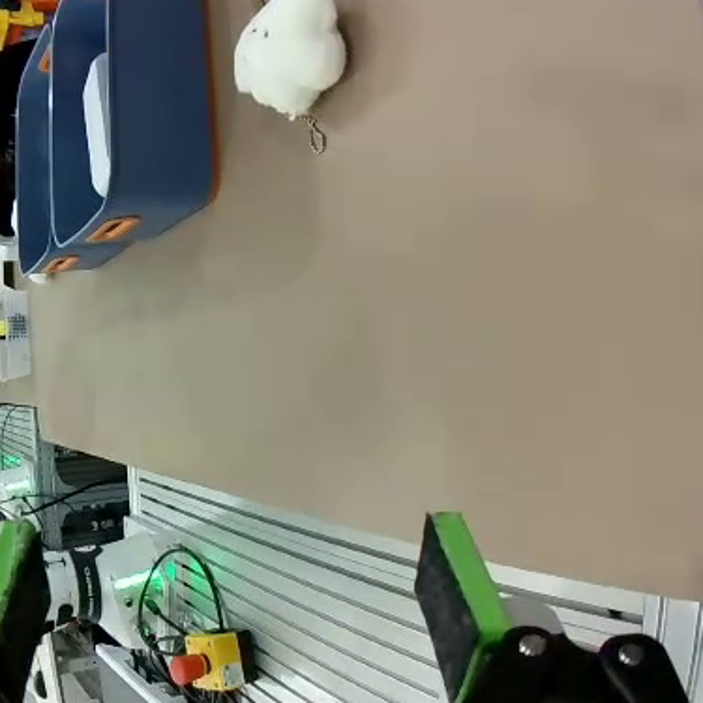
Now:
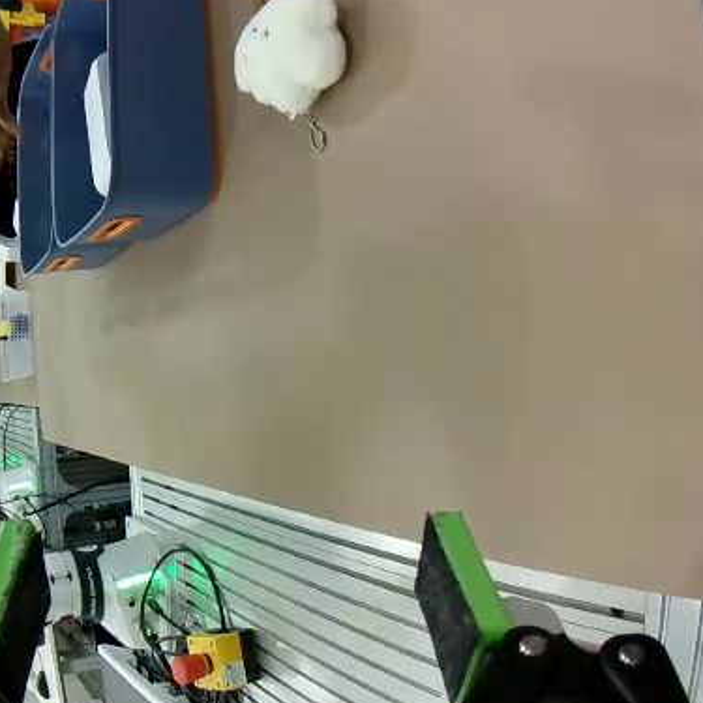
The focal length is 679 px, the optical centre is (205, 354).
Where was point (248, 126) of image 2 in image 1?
[247, 127]
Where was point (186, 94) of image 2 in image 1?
[185, 95]
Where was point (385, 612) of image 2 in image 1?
[382, 612]
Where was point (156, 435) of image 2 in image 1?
[154, 436]
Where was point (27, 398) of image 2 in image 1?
[25, 397]
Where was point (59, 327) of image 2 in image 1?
[57, 326]
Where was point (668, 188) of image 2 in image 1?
[668, 191]
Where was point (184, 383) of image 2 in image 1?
[183, 383]
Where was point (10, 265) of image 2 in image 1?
[8, 264]
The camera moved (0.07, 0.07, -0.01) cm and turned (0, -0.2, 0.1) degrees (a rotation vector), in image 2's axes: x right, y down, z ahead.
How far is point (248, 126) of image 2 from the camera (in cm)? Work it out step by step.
Same point in image 1: (247, 127)
Lens distortion: too large to triangulate
Estimated depth ≈ 49.6 cm
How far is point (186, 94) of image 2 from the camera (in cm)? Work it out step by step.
Same point in image 1: (185, 95)
Lens distortion: too large to triangulate
Estimated depth ≈ 52.8 cm
